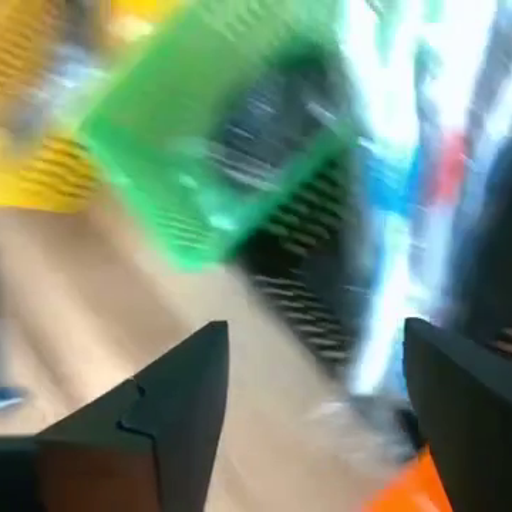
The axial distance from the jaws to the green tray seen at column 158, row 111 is 6.8 inches.
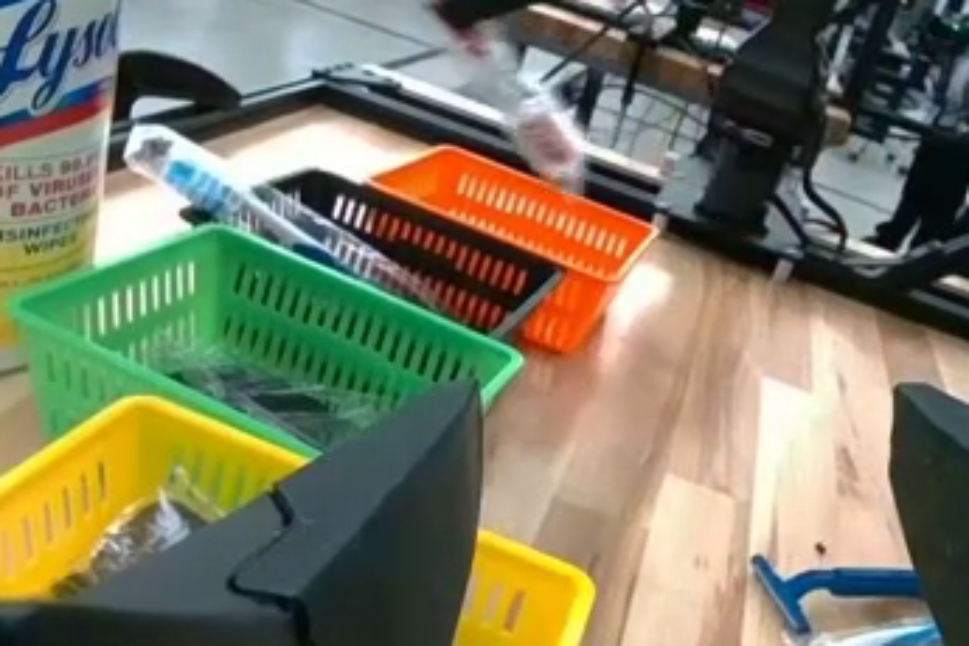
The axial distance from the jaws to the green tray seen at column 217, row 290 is 11.1 inches.
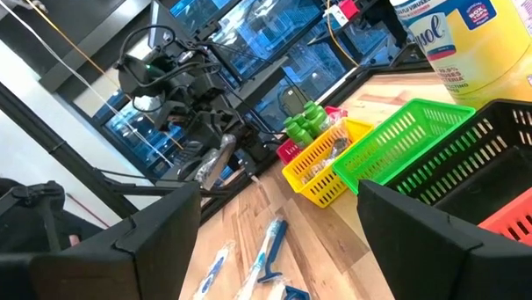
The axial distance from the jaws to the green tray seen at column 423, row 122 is 11.2 inches.
